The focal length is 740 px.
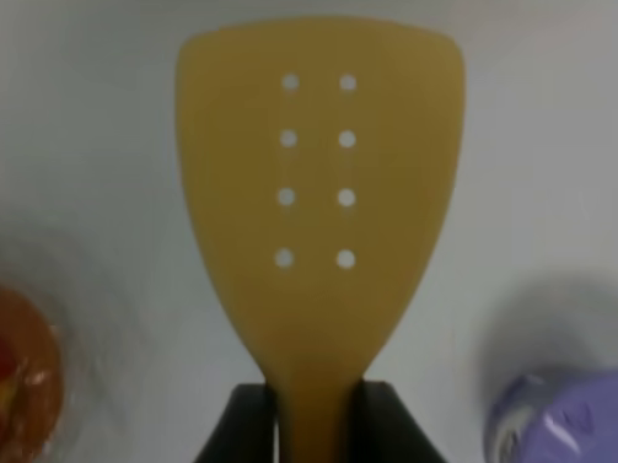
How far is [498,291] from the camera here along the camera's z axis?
0.297 meters

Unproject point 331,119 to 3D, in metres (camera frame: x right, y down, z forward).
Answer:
(0.004, -0.018, 0.119)

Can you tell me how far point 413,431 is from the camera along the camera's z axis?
10.0 centimetres

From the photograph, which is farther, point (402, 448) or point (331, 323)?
point (331, 323)

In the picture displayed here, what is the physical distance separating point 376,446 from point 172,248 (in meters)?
0.197

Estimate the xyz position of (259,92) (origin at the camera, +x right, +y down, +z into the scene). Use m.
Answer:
(-0.008, -0.022, 0.119)

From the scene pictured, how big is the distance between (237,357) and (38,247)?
85 millimetres

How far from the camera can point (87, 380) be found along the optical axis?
0.909 ft

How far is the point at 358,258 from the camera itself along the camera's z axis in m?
0.118

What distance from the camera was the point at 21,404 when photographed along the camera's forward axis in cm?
23.9

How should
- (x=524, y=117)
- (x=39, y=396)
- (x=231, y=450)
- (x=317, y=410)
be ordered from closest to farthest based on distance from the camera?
(x=231, y=450)
(x=317, y=410)
(x=39, y=396)
(x=524, y=117)

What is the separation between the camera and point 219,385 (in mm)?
284

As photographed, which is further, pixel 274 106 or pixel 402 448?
pixel 274 106

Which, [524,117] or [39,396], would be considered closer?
[39,396]

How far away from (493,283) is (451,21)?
10.4 centimetres

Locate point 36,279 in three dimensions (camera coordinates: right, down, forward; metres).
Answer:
(-0.101, 0.018, 0.273)

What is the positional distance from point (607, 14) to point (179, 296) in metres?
0.201

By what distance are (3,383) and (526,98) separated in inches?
8.60

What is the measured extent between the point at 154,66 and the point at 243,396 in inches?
7.82

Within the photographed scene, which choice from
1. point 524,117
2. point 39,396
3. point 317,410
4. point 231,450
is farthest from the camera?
point 524,117

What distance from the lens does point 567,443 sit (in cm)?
25.1

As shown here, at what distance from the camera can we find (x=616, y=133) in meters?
0.301

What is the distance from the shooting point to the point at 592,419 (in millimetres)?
252
